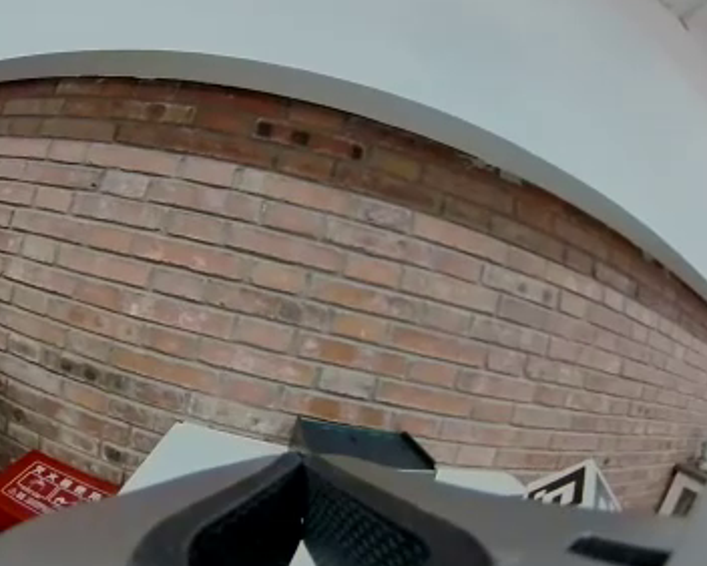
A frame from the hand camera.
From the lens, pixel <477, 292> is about 66.2 centimetres away.
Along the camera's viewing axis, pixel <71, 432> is 45.7 centimetres out.
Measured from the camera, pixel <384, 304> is 61.6 centimetres away.
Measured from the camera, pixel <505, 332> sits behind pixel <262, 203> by 10.6 centimetres.
